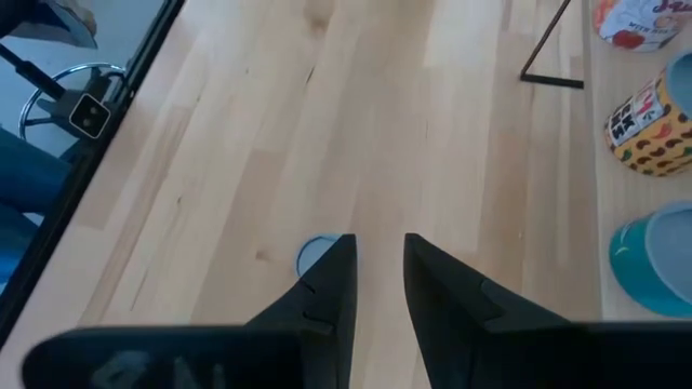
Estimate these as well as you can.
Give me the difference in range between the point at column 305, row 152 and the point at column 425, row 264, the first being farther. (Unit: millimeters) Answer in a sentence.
The point at column 305, row 152 sits deeper in the scene than the point at column 425, row 264, by 348 mm.
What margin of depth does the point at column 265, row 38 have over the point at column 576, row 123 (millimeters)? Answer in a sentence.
The range offset of the point at column 265, row 38 beyond the point at column 576, row 123 is 75 mm.
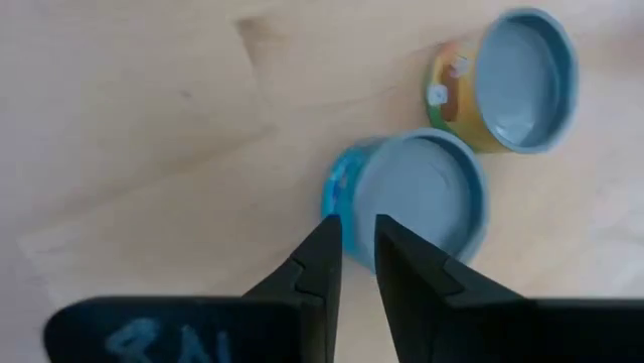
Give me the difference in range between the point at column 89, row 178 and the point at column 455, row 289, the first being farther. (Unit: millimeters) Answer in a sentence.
The point at column 89, row 178 sits deeper in the scene than the point at column 455, row 289, by 53 mm.
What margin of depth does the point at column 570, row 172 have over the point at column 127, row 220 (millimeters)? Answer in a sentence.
The range offset of the point at column 570, row 172 beyond the point at column 127, row 220 is 89 mm.
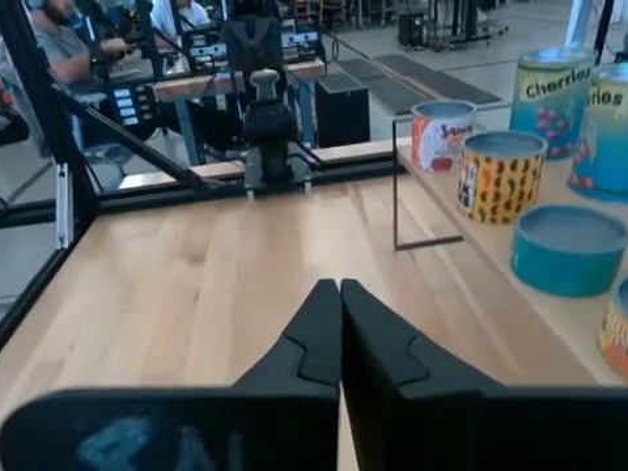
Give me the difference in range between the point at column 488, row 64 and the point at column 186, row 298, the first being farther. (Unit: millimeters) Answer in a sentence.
The point at column 488, row 64 sits deeper in the scene than the point at column 186, row 298, by 4076 mm.
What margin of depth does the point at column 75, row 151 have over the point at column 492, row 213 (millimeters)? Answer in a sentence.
The range offset of the point at column 75, row 151 beyond the point at column 492, row 213 is 373 mm.
